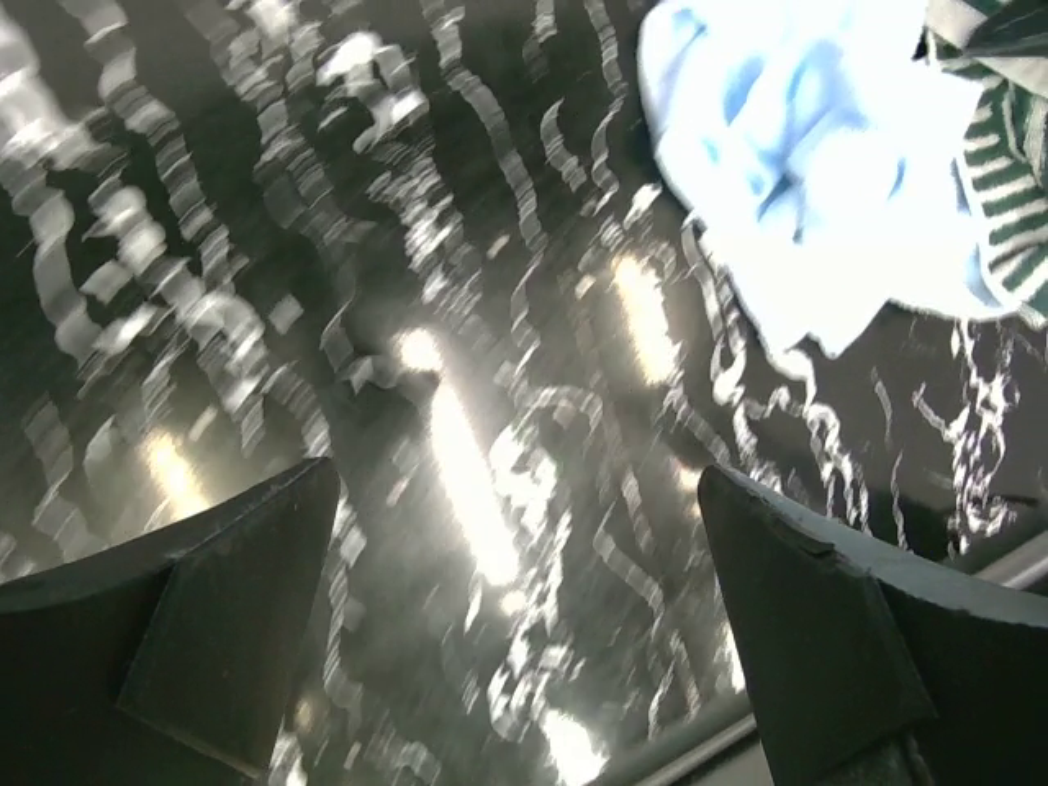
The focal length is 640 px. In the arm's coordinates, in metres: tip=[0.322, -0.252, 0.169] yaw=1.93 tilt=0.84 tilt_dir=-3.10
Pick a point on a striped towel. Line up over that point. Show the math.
Striped towel: at (1006, 162)
Going straight down, the gripper lands at: (408, 413)
Offset right in the picture ≈ 0.335 m
Offset up in the picture ≈ 0.142 m
Picture right, in the arm's axes = (cos(yaw), sin(yaw)) = (cos(1.93), sin(1.93)) = (-0.352, 0.936)
Picture up, in the arm's axes = (-sin(yaw), cos(yaw)) = (-0.936, -0.352)
Move = offset right × picture right + offset up × picture up = 0.335 × (-0.352, 0.936) + 0.142 × (-0.936, -0.352) = (-0.251, 0.264) m
Target = tip + move = (0.322, -0.252) + (-0.251, 0.264) = (0.071, 0.012) m
Length of the move = √((-0.251)² + 0.264²) = 0.364 m
Lined up before moving (within 0.02 m)? 0.364 ≥ 0.02, so no
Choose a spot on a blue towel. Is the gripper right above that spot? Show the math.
Blue towel: at (809, 143)
Going straight down, the gripper lands at: (408, 413)
Offset right in the picture ≈ 0.173 m
Offset up in the picture ≈ 0.127 m
Picture right, in the arm's axes = (cos(yaw), sin(yaw)) = (cos(1.93), sin(1.93)) = (-0.352, 0.936)
Picture up, in the arm's axes = (-sin(yaw), cos(yaw)) = (-0.936, -0.352)
Move = offset right × picture right + offset up × picture up = 0.173 × (-0.352, 0.936) + 0.127 × (-0.936, -0.352) = (-0.180, 0.117) m
Target = tip + move = (0.322, -0.252) + (-0.180, 0.117) = (0.142, -0.135) m
Length of the move = √((-0.180)² + 0.117²) = 0.215 m
Lined up (within 0.02 m)? 0.215 ≥ 0.02, so no
